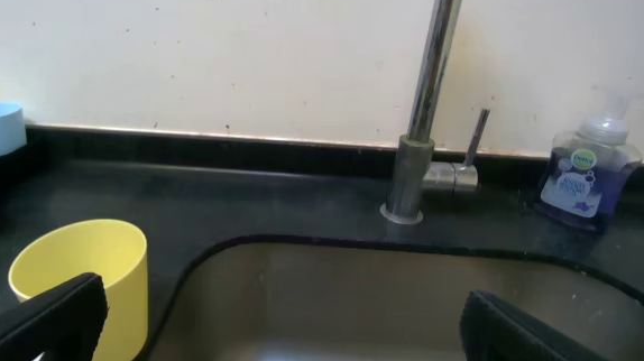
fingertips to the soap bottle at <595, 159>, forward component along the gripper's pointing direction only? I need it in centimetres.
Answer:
approximately 28.8 cm
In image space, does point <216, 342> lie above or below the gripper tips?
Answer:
below
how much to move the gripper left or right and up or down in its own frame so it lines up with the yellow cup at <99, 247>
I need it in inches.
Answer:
left: 5.3 in / down: 3.8 in
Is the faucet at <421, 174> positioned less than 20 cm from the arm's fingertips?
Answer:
no
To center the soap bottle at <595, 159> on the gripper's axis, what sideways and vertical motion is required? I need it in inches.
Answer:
right: 13.0 in / down: 3.8 in
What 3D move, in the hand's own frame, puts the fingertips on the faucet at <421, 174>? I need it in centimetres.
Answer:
right: 14.3 cm / down: 11.2 cm / forward: 28.0 cm
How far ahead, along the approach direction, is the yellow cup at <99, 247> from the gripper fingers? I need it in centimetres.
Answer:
approximately 13.5 cm
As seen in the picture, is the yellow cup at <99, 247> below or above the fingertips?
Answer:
above
